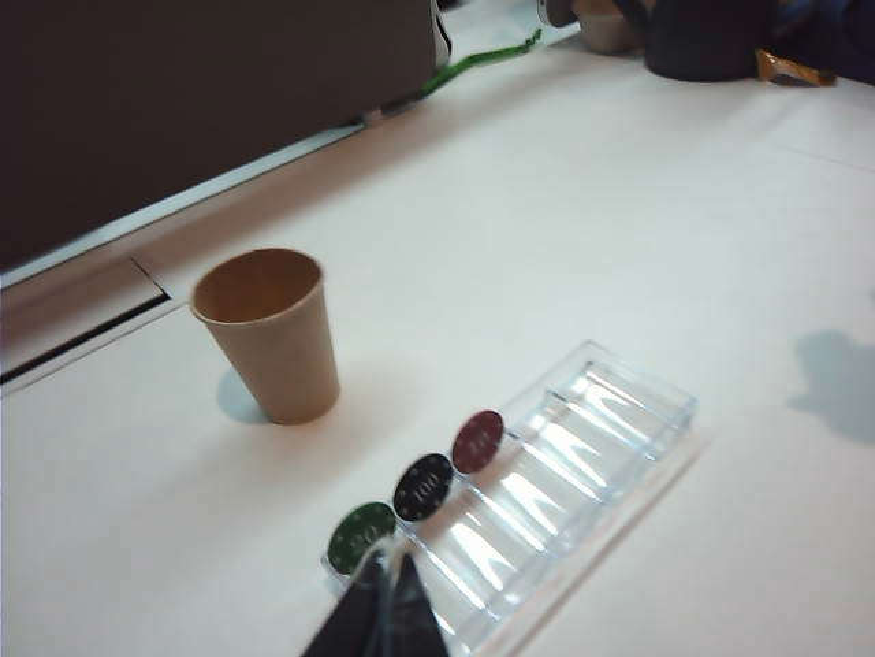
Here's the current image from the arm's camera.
Camera view: the tan paper cup left or right of the gripper?
Answer: It's left for the tan paper cup.
Along the gripper's pointing direction, would the tan paper cup lie beyond a 500 mm advance?
Answer: No
